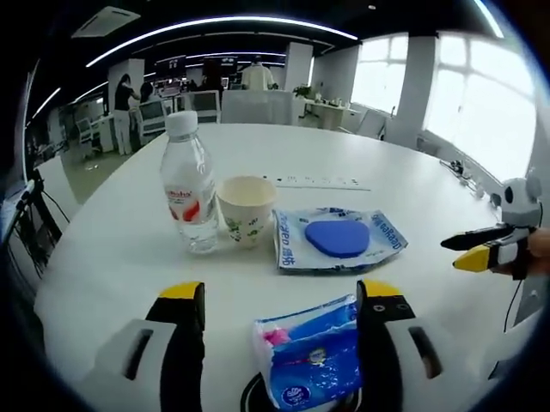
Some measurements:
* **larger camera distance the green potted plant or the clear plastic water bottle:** green potted plant
